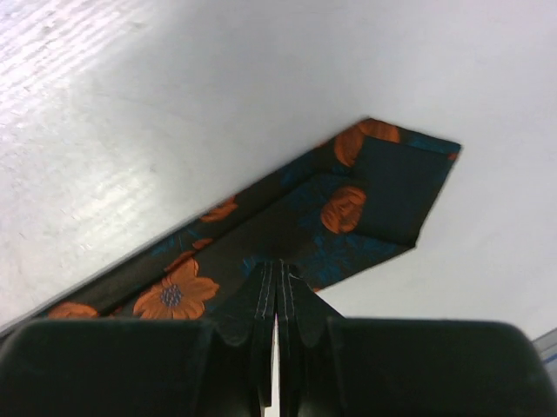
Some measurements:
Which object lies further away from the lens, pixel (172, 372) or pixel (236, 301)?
Pixel (236, 301), I'd say.
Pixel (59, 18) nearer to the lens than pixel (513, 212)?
yes
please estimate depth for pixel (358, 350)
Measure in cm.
Roughly 3.0 centimetres from the viewpoint.
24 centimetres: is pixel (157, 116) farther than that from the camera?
no
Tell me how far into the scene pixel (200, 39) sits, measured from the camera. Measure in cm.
Somewhere near 11.5 centimetres.
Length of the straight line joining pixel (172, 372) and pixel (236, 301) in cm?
~6.3 centimetres
